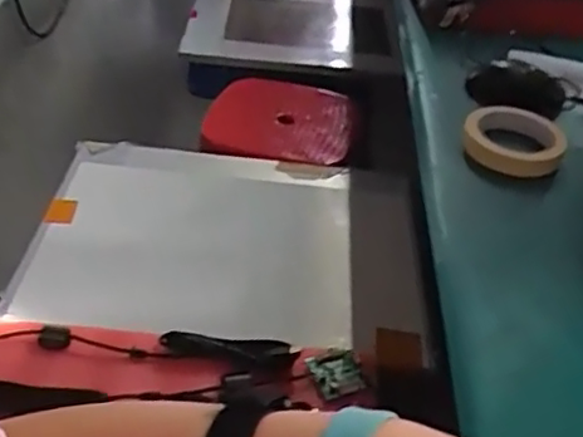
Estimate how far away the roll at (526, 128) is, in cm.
75.3
